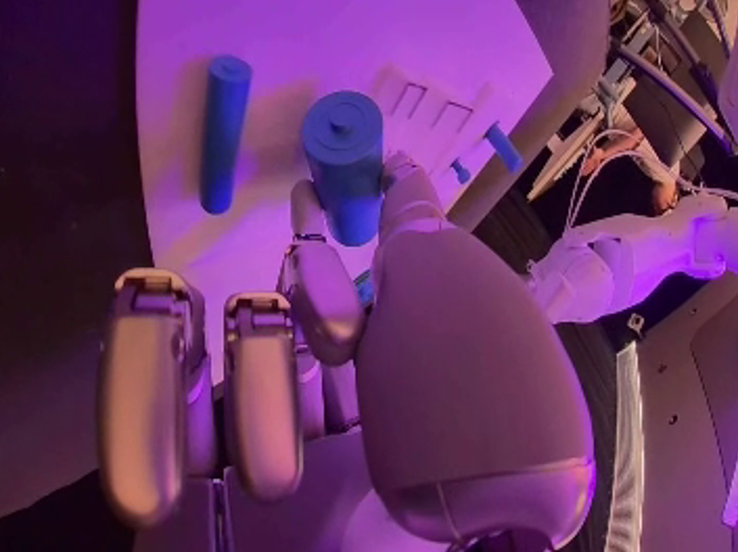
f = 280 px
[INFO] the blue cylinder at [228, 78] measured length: 4.8 cm
